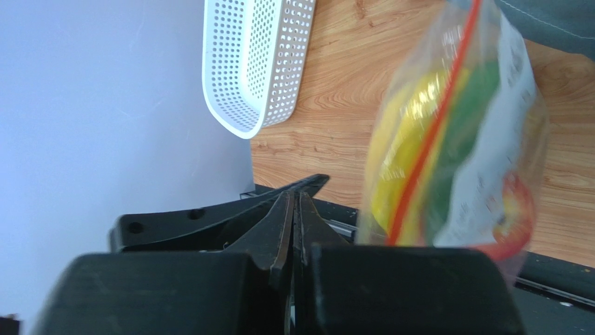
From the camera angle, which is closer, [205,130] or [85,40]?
[85,40]

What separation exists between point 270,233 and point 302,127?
44.5cm

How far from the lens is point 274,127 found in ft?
1.957

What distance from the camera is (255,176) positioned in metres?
0.686

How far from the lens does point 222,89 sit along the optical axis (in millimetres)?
634

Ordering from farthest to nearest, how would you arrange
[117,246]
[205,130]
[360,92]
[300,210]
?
[205,130] → [360,92] → [117,246] → [300,210]

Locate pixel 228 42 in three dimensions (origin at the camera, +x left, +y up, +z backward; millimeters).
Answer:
(133, 251, -606)

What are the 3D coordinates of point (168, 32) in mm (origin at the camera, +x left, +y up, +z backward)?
(255, 272, -604)

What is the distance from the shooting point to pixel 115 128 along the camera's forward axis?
1.855 feet

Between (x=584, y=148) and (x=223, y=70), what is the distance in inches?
22.55

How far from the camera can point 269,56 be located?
0.426 meters

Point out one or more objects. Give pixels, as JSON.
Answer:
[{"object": "red apple", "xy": [513, 205]}, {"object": "bag", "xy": [481, 140]}]

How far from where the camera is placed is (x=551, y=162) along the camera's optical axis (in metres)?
0.268

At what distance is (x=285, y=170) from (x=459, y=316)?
0.562m

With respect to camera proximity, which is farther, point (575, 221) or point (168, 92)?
point (168, 92)

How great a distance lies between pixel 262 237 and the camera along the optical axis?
9.0 cm

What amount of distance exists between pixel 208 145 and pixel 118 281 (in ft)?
2.222

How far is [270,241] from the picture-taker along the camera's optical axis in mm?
87
